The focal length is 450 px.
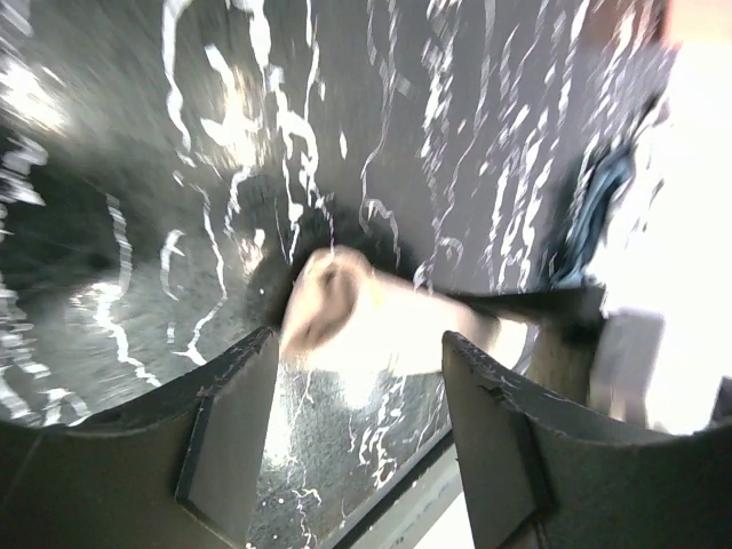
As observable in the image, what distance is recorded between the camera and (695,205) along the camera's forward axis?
2.272ft

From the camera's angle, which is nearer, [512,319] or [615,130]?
[512,319]

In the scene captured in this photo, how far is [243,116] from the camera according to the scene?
6.52 inches

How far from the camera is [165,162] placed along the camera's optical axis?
0.151m

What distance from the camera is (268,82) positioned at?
0.168m

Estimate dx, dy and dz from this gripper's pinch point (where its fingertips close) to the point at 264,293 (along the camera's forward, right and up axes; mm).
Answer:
(56, -45, 13)

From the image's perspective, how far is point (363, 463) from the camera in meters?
0.339

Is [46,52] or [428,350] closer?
[46,52]

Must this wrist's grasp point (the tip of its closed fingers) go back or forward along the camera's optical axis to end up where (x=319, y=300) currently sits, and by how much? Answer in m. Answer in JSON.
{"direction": "forward", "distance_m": 0.074}

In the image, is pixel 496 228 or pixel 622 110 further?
pixel 622 110

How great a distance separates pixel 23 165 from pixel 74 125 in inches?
0.69

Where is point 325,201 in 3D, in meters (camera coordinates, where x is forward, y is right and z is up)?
(0.213, -0.020, 0.037)

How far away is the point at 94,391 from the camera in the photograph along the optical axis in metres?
0.160

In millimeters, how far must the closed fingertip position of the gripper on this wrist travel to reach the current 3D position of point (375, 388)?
174

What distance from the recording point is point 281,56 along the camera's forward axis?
16.9cm

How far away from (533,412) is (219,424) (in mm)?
59

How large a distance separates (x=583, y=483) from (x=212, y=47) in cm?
16.0

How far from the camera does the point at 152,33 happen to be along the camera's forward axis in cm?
13.4

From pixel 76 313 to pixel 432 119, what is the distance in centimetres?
19.9

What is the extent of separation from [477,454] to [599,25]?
0.420 metres

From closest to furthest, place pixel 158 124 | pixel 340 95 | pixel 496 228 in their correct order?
pixel 158 124 < pixel 340 95 < pixel 496 228

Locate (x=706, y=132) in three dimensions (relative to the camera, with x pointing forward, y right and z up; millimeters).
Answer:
(652, 501, 217)

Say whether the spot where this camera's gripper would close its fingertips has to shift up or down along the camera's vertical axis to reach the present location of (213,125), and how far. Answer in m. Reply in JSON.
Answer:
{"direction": "up", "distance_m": 0.074}

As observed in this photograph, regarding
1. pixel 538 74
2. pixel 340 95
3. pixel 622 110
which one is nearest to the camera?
pixel 340 95

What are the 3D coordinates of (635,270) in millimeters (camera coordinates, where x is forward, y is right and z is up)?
(786, 476, 15)

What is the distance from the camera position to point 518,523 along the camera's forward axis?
76 mm

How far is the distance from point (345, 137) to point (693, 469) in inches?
7.52
